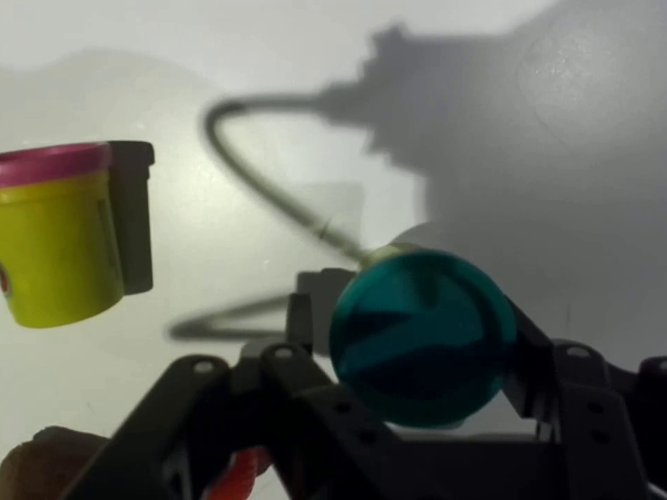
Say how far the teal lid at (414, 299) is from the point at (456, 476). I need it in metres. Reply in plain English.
Around 0.064 metres.
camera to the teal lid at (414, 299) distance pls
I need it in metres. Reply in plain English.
0.147 metres.
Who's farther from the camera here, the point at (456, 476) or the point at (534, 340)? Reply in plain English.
Farther: the point at (534, 340)
